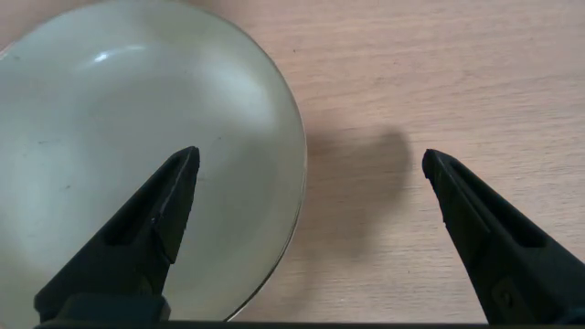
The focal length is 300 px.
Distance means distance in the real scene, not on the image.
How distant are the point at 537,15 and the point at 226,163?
175mm

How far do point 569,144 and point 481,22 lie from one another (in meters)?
0.073

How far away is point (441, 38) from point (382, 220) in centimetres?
9.6

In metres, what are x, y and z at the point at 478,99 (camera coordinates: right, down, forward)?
(0.091, -0.031, 0.143)

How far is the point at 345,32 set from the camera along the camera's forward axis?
5.86 inches

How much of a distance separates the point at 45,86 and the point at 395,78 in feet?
0.570

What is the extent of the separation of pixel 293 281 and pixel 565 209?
127 mm

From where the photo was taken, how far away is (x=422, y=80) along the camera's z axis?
14.5 cm

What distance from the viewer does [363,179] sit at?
5.44 inches

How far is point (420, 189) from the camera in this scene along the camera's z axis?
0.446 ft

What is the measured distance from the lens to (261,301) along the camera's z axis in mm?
134

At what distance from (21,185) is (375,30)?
191mm

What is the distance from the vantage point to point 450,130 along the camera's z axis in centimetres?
14.1

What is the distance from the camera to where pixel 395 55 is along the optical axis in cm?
14.7

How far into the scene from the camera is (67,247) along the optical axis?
0.146 metres

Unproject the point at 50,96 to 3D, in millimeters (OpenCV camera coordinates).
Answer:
(-121, -34, 149)

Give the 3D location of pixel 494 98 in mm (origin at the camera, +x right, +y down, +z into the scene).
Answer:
(99, -32, 143)

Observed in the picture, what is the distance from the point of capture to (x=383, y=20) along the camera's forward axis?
0.490 feet
